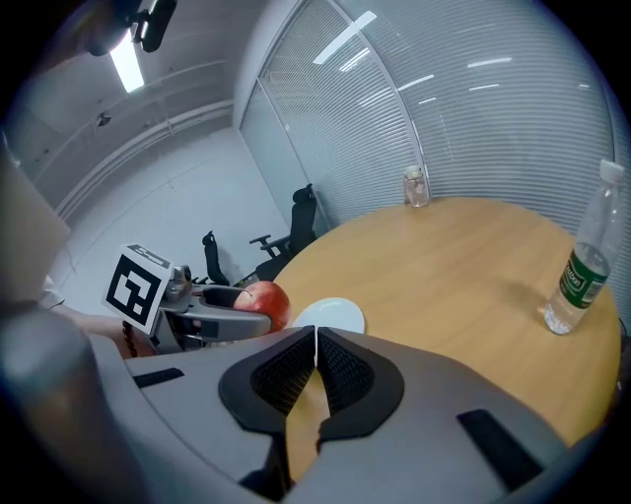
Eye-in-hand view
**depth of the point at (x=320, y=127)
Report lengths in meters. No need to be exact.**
0.93 m

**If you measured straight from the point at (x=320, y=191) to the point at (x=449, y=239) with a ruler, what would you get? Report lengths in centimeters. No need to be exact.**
122 cm

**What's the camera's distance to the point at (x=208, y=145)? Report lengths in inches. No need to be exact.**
63 in

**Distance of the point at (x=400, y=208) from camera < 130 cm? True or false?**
true

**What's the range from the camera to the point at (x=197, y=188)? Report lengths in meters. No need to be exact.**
1.67 m

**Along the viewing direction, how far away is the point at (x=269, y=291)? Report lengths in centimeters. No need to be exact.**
18 cm

